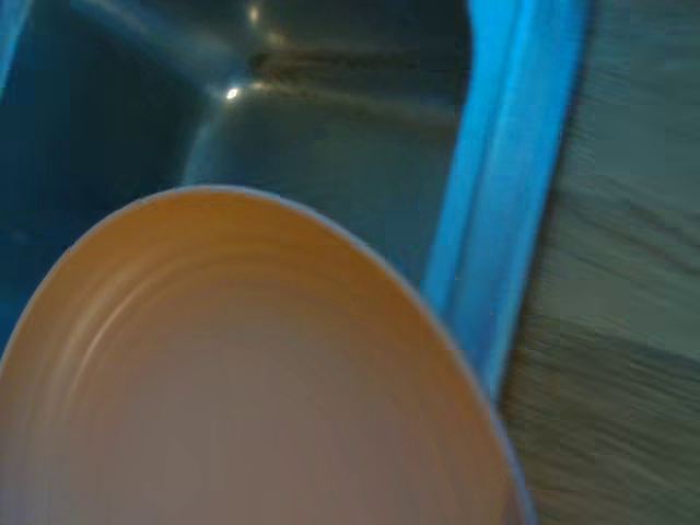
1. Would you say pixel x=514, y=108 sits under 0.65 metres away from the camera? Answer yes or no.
yes
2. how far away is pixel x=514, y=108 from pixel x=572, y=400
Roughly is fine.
roughly 0.12 metres
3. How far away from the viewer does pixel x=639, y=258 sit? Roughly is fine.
roughly 0.24 metres
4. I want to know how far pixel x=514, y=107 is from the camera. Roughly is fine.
roughly 0.27 metres
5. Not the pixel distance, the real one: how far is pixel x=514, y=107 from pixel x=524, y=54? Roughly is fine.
roughly 0.02 metres
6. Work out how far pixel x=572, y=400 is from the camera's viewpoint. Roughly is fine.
roughly 0.25 metres
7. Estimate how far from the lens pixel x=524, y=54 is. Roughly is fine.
roughly 0.27 metres
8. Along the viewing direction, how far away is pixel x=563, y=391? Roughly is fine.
roughly 0.25 metres
